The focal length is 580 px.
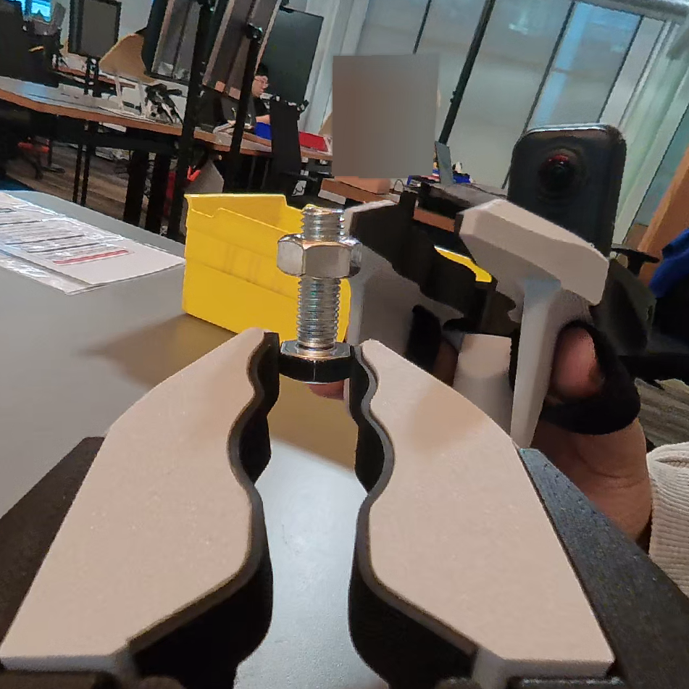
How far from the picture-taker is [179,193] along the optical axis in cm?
136.4

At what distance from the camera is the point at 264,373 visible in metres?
0.12

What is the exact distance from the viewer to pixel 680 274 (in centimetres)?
237.3

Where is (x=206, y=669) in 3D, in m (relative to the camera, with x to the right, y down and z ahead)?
(-0.017, 0.040, 0.068)

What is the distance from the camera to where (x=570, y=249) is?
0.15m

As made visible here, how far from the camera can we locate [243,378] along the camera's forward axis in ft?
0.36

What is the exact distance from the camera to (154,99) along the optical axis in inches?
115.29

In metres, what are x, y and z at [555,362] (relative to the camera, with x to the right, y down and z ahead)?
(0.062, 0.006, 0.178)

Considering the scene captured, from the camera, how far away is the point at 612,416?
209 mm

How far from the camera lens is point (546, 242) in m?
0.14

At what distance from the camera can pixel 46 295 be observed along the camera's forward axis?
485 mm
